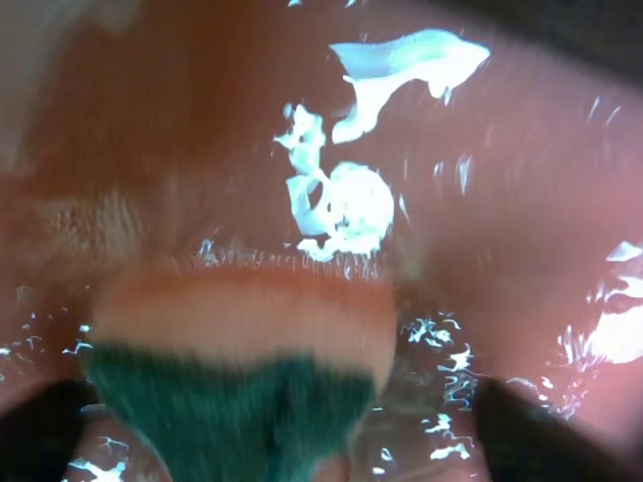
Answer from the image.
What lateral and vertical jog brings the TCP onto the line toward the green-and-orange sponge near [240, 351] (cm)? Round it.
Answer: 1 cm to the left / 2 cm up
